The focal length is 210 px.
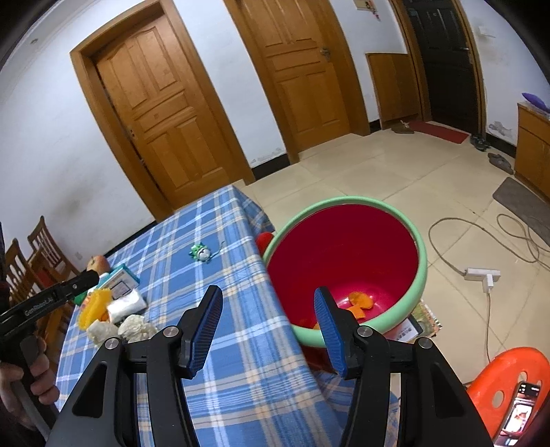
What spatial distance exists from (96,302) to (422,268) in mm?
439

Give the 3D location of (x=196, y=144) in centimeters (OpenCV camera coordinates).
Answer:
(-67.4, -83.0, 172.8)

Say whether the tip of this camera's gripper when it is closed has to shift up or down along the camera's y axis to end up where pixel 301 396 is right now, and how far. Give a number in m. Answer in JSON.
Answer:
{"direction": "down", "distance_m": 0.097}

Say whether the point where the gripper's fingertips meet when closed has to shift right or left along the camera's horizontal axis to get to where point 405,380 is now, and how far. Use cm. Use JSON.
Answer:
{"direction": "right", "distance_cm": 5.1}

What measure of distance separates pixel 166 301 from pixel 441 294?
2.841ft

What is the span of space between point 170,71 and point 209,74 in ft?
1.415

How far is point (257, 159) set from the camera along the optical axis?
1764 millimetres

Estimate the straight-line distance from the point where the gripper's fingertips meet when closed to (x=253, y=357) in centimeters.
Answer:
9.8

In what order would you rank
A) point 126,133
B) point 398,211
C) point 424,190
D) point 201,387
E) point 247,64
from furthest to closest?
point 126,133 > point 247,64 > point 424,190 > point 398,211 > point 201,387

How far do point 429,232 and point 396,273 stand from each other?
0.703m

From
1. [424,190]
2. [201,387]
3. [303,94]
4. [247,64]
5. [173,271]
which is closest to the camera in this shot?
[201,387]

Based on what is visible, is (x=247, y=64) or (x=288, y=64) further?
(x=288, y=64)

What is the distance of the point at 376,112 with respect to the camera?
5.881 ft

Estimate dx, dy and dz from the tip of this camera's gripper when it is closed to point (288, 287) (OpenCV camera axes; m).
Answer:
(0.032, 0.061, 0.257)

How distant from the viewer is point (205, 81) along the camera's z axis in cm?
125.7

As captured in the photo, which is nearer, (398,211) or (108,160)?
(398,211)

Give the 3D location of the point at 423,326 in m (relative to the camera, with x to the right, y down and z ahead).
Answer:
(0.329, 0.195, 0.338)

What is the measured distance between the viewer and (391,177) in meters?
1.228

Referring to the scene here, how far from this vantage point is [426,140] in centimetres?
145.8

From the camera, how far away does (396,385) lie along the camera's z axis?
42.3 centimetres

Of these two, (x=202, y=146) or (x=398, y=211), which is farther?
(x=202, y=146)

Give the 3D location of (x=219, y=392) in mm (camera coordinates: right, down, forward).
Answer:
(-49, 151, 159)

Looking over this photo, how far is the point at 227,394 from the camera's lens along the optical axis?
156 mm

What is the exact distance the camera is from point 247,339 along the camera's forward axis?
0.198m

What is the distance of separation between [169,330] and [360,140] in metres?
2.213

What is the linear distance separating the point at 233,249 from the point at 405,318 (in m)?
0.251

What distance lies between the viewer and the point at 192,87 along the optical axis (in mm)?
1401
